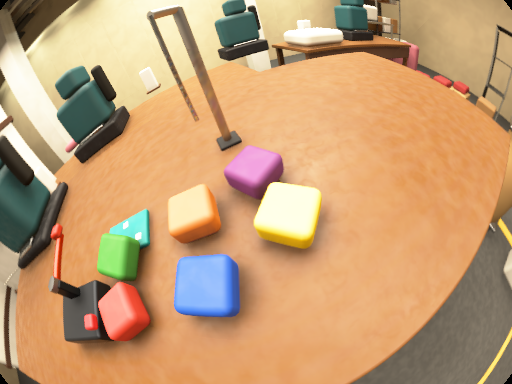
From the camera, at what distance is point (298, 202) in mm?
269

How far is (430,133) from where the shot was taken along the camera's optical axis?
357 millimetres

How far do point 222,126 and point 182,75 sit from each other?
3.87 metres

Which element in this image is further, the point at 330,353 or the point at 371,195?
the point at 371,195

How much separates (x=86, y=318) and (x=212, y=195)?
351 mm

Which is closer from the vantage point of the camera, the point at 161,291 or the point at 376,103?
the point at 161,291

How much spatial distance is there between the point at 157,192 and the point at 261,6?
4523 millimetres

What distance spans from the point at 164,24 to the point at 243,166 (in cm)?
407.7

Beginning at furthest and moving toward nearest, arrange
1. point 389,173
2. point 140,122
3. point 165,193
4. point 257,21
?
point 257,21 → point 140,122 → point 165,193 → point 389,173

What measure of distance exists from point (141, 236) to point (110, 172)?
45.1 centimetres

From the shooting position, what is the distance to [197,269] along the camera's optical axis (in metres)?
0.24

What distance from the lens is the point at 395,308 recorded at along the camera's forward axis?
0.598ft

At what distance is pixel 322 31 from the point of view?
4.044 feet

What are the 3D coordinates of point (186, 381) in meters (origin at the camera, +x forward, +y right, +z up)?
(0.172, -0.108, -0.294)

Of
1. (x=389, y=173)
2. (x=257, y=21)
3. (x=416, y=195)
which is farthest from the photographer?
(x=257, y=21)

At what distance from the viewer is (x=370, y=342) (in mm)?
165

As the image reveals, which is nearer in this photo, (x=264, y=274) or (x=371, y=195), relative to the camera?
(x=264, y=274)

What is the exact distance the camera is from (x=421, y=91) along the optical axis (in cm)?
50.0

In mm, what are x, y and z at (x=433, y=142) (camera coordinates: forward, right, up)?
(336, 477, 133)

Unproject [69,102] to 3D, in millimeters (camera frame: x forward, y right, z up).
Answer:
(682, -1190, 571)

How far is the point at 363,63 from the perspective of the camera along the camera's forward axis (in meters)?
0.75

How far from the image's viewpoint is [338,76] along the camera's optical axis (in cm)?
65.3

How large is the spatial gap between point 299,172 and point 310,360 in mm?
332
